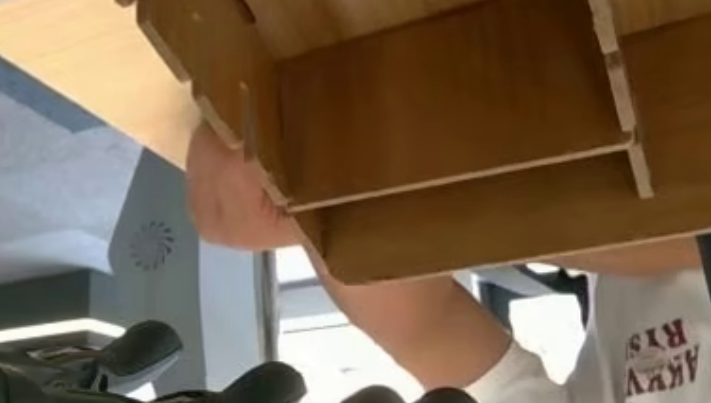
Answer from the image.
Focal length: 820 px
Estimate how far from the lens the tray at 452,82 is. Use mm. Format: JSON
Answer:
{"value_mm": 238}
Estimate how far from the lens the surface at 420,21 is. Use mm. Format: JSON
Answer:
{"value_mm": 250}
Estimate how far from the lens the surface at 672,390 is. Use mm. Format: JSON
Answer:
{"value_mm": 779}
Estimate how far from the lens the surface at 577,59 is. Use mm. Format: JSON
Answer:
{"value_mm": 226}
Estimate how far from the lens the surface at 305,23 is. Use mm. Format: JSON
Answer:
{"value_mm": 253}
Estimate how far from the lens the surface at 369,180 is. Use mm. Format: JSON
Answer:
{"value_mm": 239}
